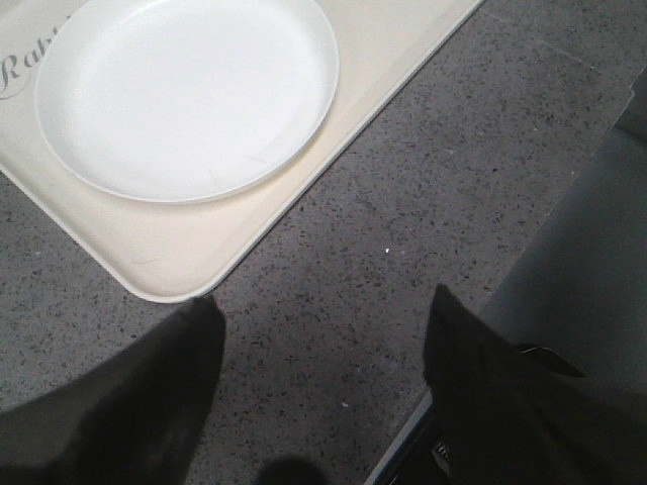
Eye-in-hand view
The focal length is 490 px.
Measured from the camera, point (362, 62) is 326 mm away.
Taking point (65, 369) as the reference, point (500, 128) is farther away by 49 mm.
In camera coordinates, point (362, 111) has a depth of 310 mm.
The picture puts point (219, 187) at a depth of 288 mm.
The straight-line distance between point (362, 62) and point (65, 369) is 249 mm.
